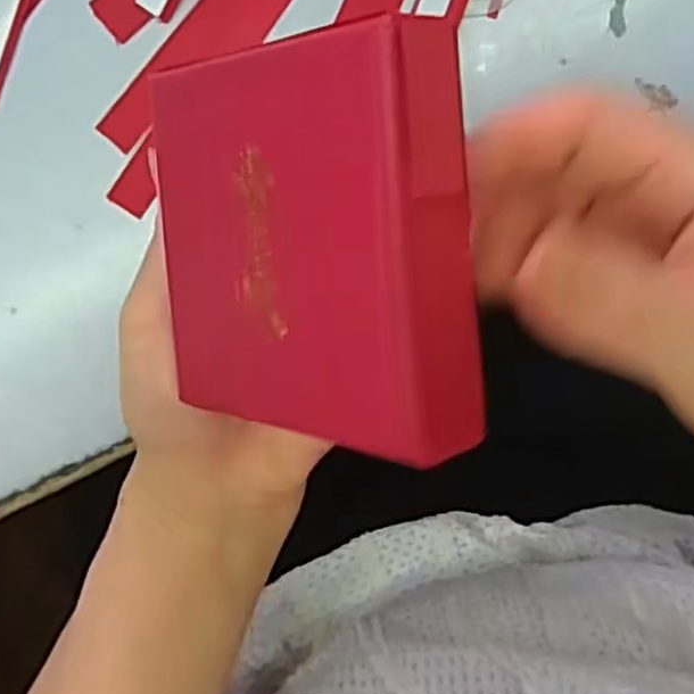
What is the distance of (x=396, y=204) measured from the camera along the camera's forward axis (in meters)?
0.157

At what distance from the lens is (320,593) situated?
1.145ft

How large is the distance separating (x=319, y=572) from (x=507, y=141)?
225mm

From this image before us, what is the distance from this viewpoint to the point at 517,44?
0.280 metres

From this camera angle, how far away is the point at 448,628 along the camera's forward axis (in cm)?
29.6

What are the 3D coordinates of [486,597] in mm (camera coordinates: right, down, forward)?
(51, 87, 304)

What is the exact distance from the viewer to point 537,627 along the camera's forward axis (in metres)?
0.288

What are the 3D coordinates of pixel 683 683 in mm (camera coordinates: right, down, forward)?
(92, 89, 231)

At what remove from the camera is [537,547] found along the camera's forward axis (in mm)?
336

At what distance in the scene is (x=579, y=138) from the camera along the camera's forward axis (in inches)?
6.81

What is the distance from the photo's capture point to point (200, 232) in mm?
207

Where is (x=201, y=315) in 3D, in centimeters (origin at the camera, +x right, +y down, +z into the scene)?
(-3.7, -1.0, 21.5)

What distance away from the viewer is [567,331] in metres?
0.156
